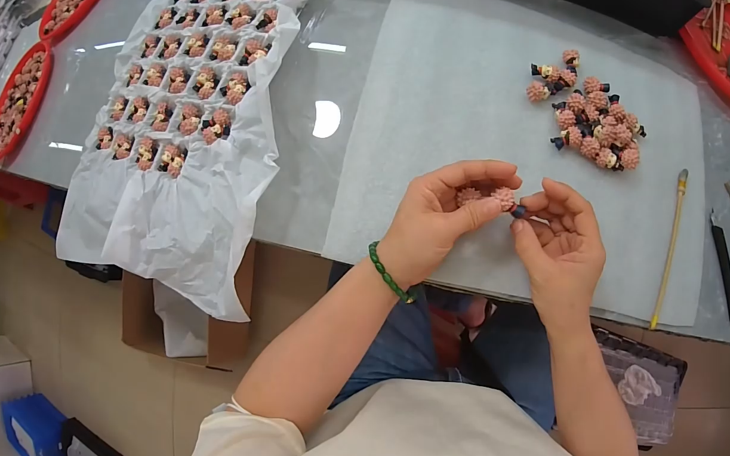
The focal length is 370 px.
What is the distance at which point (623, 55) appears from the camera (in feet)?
1.057

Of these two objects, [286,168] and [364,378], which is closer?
[286,168]

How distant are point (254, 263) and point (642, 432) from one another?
126.6 centimetres

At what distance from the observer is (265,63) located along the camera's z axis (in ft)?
1.067

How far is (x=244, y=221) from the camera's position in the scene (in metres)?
0.309

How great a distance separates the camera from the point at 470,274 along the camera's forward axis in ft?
1.028

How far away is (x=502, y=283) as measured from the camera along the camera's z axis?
1.015ft

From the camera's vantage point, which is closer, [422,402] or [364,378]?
[422,402]

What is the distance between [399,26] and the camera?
0.361 m

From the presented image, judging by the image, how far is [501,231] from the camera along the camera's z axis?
31.3 cm

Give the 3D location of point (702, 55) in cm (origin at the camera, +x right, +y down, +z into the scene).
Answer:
(41.8, -24.0, 28.1)

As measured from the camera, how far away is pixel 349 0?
37.6 centimetres

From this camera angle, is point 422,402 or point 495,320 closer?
point 422,402

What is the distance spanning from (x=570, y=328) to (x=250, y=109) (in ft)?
1.144

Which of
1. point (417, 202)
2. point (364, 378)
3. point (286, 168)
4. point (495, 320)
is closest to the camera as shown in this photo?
point (417, 202)

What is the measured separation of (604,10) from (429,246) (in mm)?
389

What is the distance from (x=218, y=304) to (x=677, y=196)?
0.480 m

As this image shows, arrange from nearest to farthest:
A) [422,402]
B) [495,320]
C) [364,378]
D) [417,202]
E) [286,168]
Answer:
[417,202] < [422,402] < [286,168] < [364,378] < [495,320]

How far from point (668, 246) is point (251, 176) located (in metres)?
0.424

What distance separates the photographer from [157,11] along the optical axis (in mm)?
386

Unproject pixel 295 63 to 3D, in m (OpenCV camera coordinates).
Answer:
(-0.082, -0.181, 0.372)

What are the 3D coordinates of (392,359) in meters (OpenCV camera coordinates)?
(0.034, 0.175, 0.470)

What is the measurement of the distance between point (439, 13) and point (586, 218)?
0.277 metres
